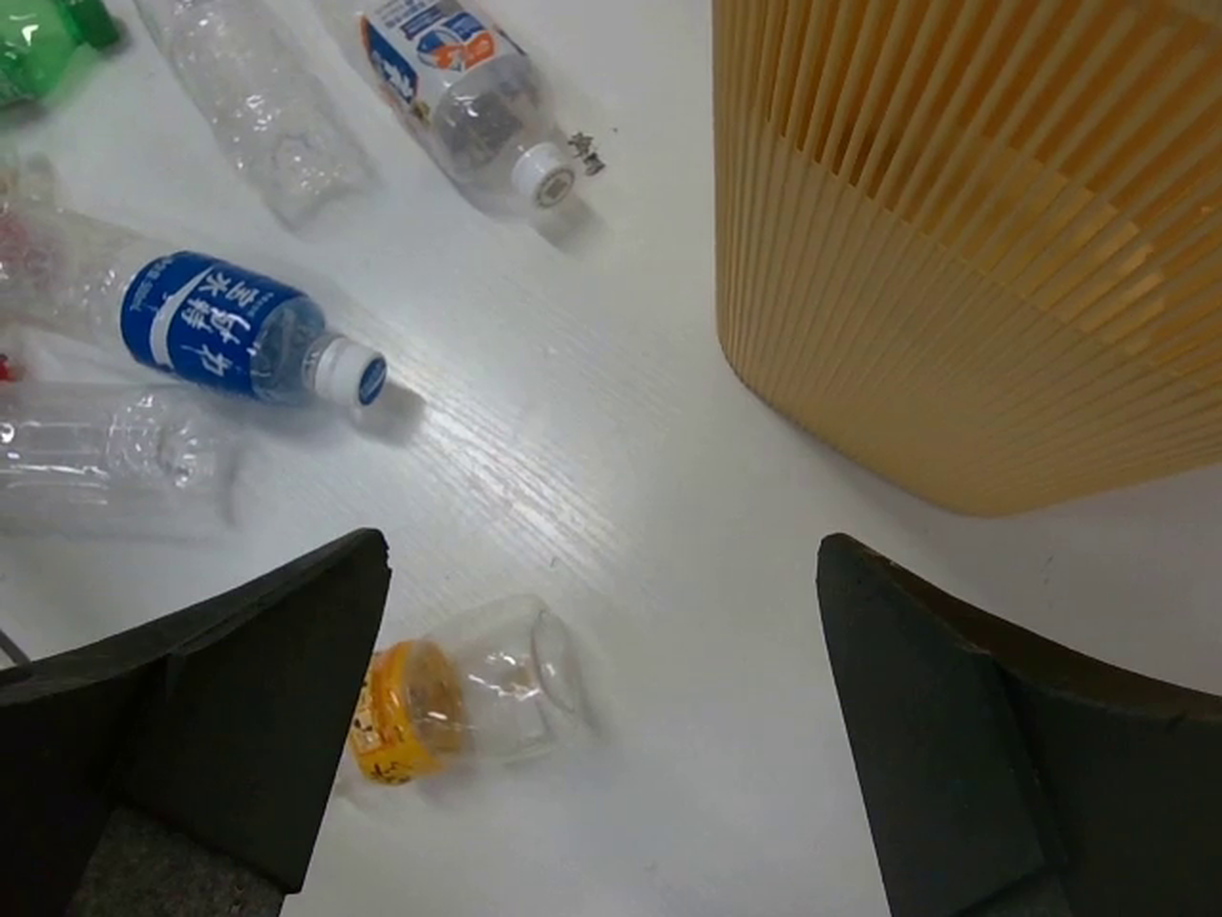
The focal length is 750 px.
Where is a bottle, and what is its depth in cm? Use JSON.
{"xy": [197, 316], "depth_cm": 33.7}
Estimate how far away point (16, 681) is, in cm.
7.6
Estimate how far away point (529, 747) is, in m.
0.331
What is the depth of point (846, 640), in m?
0.129
